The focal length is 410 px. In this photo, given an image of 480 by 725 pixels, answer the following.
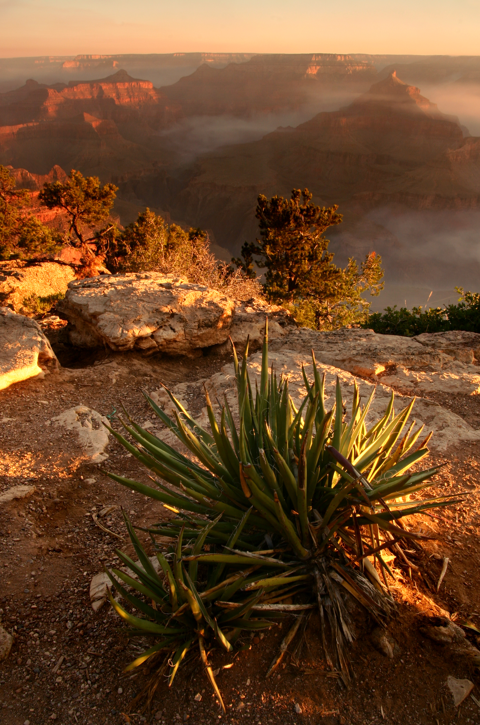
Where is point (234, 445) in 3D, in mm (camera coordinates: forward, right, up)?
(2160, -31, -440)

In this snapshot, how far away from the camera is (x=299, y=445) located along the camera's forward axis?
6.83 feet

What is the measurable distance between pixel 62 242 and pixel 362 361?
1862 cm

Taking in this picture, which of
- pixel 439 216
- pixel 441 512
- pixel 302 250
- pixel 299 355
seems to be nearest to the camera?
pixel 441 512

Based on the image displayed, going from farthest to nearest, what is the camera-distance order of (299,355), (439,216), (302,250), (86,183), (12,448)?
1. (439,216)
2. (86,183)
3. (302,250)
4. (299,355)
5. (12,448)

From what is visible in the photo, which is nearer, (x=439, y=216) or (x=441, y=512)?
(x=441, y=512)

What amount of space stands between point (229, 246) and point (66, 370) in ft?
255

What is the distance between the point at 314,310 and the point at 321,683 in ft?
42.2

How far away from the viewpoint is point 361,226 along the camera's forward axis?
241ft

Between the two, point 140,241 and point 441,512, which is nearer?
point 441,512

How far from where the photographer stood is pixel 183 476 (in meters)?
2.03

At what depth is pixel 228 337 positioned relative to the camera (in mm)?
6898

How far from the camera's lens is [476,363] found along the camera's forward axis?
244 inches

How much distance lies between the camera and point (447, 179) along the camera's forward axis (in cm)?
7675

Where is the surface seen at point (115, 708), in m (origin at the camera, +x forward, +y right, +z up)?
(1.66, -0.51, -1.41)

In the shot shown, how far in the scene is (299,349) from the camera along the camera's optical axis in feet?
21.6

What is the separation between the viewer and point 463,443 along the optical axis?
379 cm

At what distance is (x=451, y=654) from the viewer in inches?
66.9

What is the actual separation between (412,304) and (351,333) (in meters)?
55.5

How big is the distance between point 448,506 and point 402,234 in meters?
82.7

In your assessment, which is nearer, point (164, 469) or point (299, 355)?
point (164, 469)

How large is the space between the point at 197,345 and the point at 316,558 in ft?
16.3

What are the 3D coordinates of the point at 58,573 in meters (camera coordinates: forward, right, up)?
(2.42, -1.08, -1.25)
